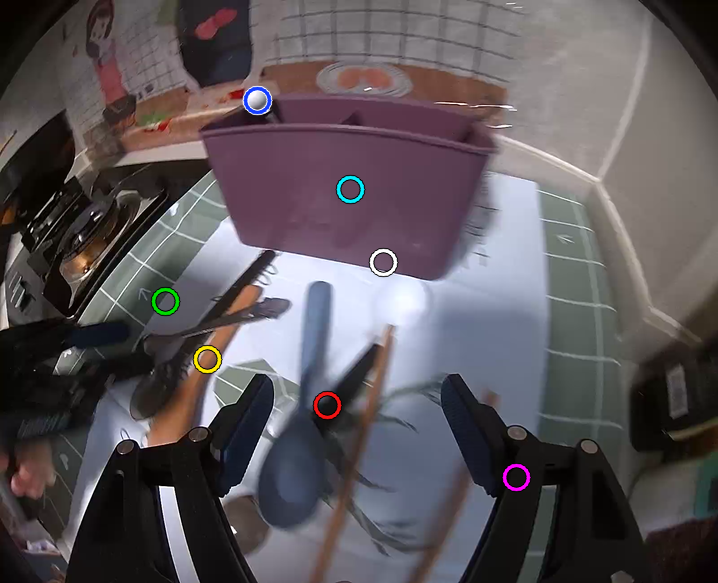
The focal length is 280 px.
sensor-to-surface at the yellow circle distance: 6.5 in
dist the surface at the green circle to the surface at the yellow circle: 3.1 in
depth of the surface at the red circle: 6.0 in
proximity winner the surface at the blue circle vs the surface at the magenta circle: the surface at the magenta circle
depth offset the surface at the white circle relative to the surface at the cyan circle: 1.8 in
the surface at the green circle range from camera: 7.6 in
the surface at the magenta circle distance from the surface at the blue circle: 10.2 in
